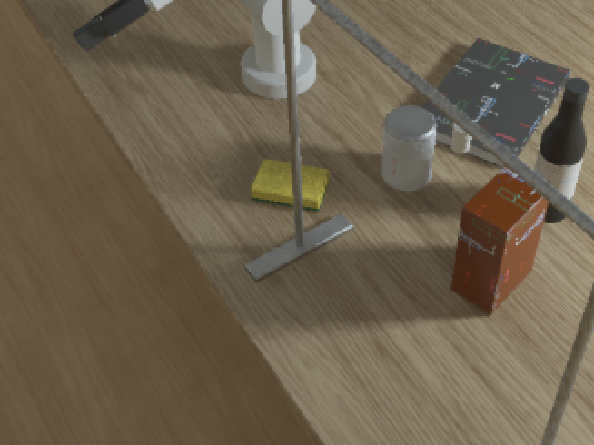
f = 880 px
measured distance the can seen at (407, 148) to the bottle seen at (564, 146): 0.21 metres.
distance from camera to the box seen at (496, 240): 1.04 metres.
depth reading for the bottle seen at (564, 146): 1.13 metres.
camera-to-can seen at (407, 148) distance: 1.22 metres.
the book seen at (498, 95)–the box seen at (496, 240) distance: 0.43 metres.
